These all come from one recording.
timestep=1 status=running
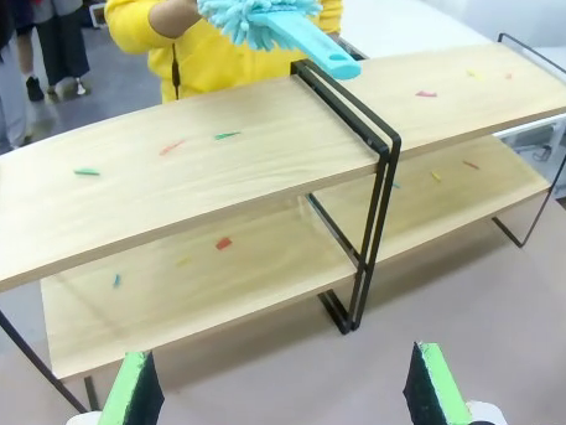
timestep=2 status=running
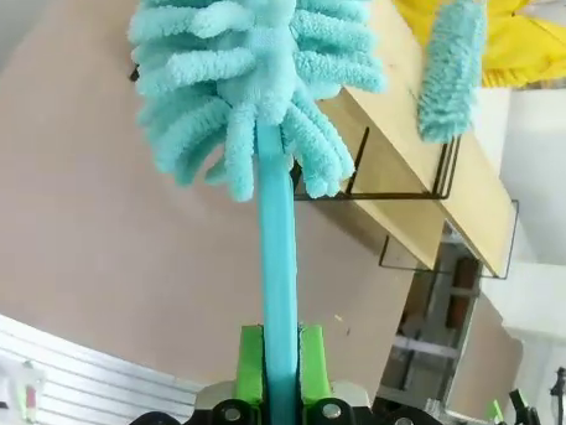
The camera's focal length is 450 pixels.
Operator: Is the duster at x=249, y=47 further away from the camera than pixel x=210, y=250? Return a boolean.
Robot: false
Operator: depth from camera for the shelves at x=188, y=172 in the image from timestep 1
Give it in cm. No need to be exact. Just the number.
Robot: 42
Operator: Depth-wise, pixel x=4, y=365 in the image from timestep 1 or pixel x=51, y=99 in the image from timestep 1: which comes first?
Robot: pixel x=4, y=365 in the image from timestep 1
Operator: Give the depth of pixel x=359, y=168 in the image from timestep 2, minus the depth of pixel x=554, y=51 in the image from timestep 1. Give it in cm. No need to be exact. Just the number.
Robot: -86
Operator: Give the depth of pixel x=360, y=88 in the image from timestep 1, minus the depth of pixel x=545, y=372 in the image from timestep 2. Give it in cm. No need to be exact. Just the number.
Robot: -236
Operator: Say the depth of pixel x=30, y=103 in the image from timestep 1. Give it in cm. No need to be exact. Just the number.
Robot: 281
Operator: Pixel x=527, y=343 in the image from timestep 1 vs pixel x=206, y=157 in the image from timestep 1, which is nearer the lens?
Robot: pixel x=206, y=157 in the image from timestep 1
